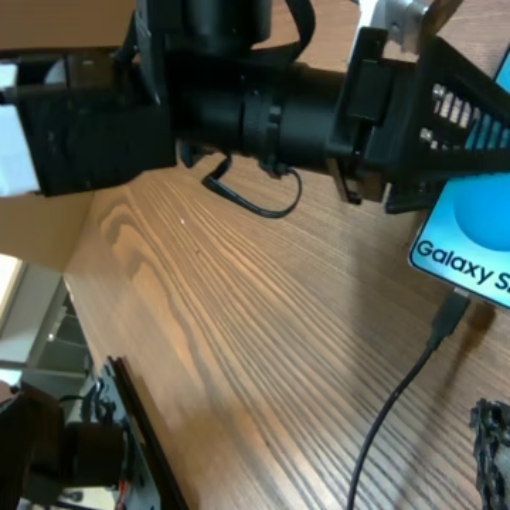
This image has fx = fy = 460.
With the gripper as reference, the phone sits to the right.
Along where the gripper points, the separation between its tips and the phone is 161mm.
